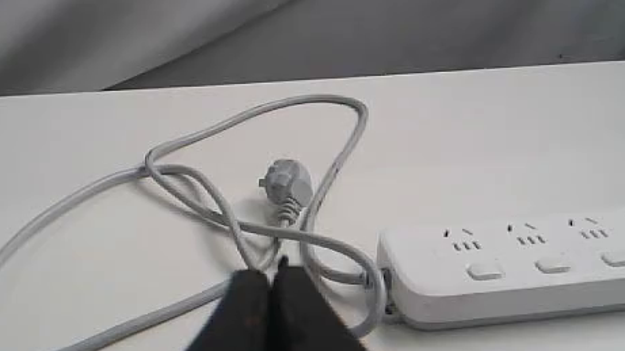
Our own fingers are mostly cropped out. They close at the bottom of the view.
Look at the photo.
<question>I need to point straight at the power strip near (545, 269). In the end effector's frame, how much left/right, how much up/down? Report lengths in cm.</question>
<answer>15.6cm right, then 11.5cm down</answer>
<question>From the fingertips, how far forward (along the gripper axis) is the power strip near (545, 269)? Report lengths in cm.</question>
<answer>~23.2cm</answer>
